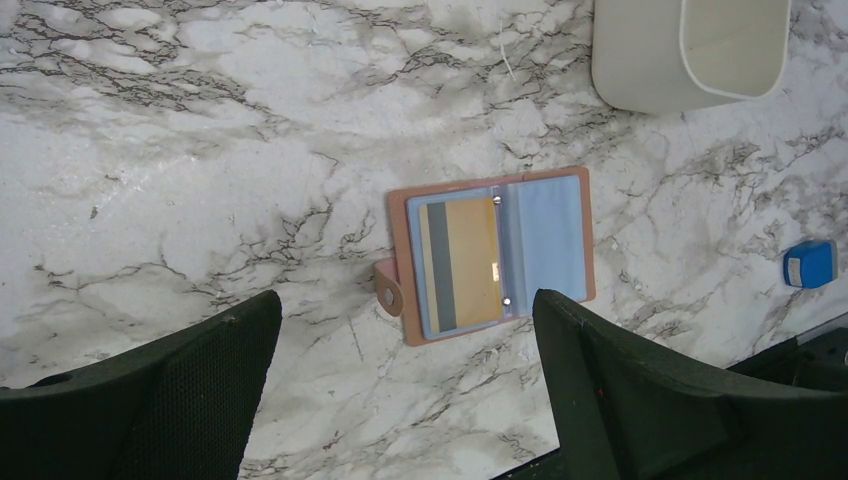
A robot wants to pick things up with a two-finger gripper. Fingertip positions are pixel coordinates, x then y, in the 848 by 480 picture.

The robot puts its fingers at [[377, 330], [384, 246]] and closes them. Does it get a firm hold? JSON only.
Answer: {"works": true}

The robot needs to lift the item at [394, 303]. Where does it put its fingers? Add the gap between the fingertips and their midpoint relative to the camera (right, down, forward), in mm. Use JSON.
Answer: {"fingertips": [[358, 292], [406, 283]], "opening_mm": 30, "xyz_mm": [-28, 26, 264]}

